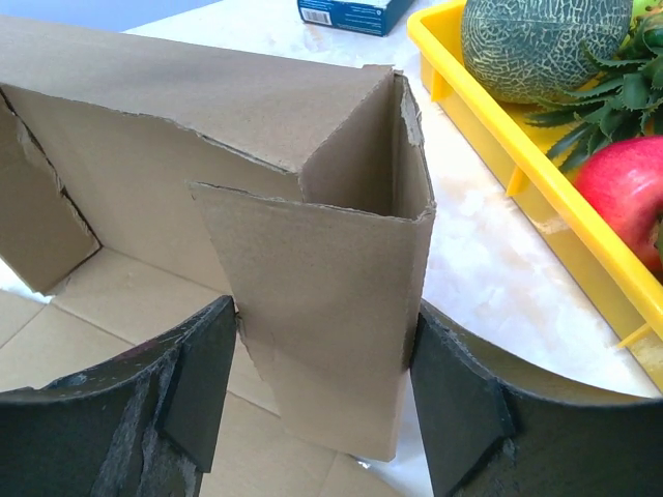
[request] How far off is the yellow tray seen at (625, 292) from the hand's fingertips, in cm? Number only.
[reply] 16.5
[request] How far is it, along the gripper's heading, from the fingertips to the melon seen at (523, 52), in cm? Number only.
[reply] 21.6
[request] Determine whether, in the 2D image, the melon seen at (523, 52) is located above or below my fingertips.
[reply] above
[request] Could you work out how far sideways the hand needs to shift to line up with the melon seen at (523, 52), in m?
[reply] right 0.143
